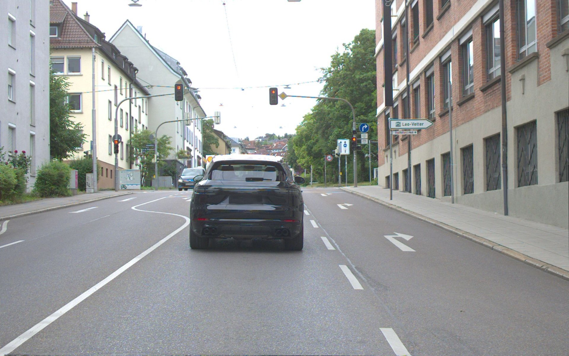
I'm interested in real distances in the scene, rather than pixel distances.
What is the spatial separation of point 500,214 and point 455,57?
10.5 metres

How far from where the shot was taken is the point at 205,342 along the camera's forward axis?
8.64 meters

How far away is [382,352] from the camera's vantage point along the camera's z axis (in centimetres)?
832

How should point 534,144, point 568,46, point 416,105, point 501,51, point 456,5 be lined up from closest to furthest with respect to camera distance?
1. point 568,46
2. point 534,144
3. point 501,51
4. point 456,5
5. point 416,105

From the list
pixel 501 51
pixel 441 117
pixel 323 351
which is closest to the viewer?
pixel 323 351

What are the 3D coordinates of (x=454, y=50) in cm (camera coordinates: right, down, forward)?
(623, -446, 3678)

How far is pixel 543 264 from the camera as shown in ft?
52.8

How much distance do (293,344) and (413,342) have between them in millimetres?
1128

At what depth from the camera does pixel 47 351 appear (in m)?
8.30

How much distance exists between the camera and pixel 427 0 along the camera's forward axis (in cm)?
4368

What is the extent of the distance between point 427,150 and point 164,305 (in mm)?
34568

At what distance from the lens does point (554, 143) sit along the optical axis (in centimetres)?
2353

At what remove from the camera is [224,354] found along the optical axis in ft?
26.9

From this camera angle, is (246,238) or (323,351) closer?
(323,351)

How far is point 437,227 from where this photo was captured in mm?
26003

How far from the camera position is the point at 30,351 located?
8225mm

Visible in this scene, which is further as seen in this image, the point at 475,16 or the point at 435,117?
the point at 435,117

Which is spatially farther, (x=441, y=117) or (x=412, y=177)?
(x=412, y=177)

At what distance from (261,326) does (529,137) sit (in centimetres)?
1837

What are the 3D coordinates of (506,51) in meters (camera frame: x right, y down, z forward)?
(6.56, -3.59, 29.82)

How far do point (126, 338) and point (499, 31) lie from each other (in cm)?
2391

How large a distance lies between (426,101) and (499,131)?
16844 mm

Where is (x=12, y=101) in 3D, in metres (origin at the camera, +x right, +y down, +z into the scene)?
(-13.17, -3.56, 49.58)
